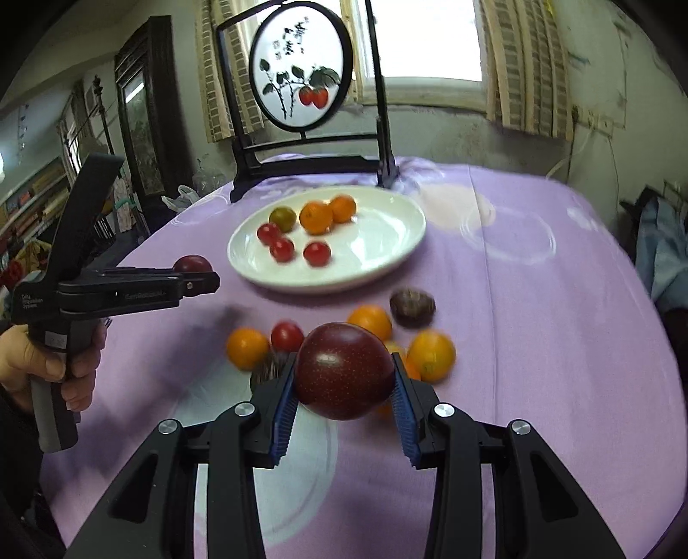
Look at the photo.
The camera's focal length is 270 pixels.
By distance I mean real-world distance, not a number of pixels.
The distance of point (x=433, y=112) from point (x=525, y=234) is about 0.83 m.
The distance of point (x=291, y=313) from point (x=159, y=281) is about 0.15 m.
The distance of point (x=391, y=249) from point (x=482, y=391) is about 0.20 m.
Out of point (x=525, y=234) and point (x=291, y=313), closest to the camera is point (x=291, y=313).
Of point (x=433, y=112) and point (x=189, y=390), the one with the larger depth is point (x=433, y=112).
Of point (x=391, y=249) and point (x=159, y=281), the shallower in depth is point (x=159, y=281).
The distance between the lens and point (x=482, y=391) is 0.17 m.
